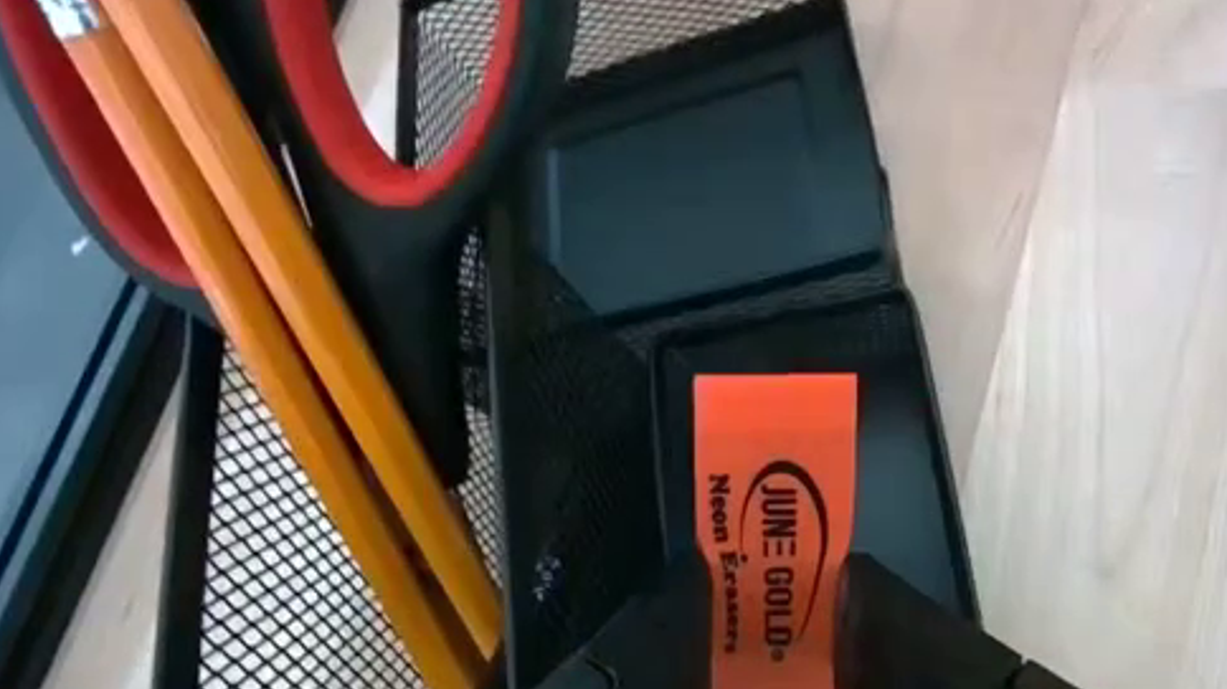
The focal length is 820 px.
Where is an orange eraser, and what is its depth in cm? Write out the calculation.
Pixel: (777, 419)
Endpoints: (703, 549), (845, 549)
Size in pixels = 845 - 703 = 142 px
True size ≈ 1.8 cm
Depth = focal length · true size / size in pixels = 820 · 1.8 / 142 = 10.4 cm
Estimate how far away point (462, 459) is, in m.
0.127
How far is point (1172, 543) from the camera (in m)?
0.165
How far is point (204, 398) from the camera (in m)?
0.122
